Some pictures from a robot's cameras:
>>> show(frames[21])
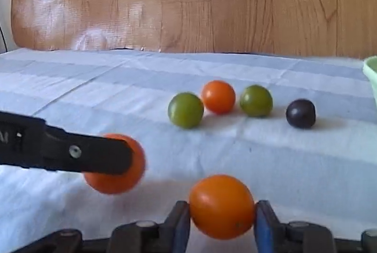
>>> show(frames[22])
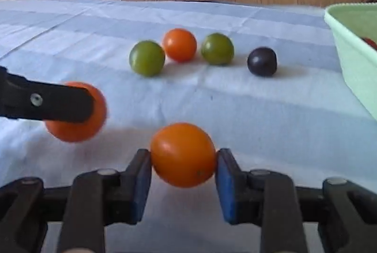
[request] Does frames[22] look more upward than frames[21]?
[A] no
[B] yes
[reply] A
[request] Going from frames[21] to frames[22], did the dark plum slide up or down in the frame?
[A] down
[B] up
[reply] B
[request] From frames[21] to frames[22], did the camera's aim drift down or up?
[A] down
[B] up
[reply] A
